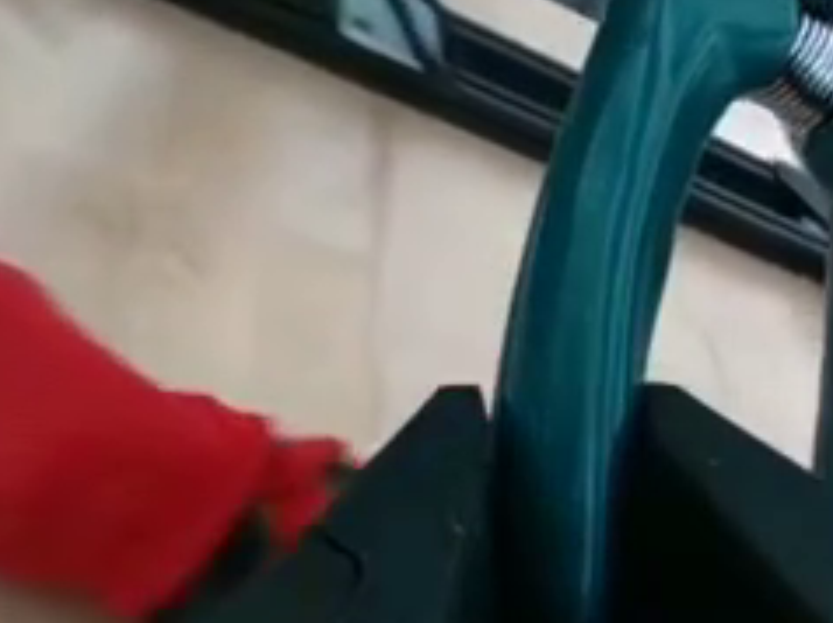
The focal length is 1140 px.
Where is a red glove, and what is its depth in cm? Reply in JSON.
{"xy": [99, 477], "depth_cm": 26.7}
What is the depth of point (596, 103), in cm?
10.9
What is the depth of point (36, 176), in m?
0.397
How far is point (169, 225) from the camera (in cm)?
41.5
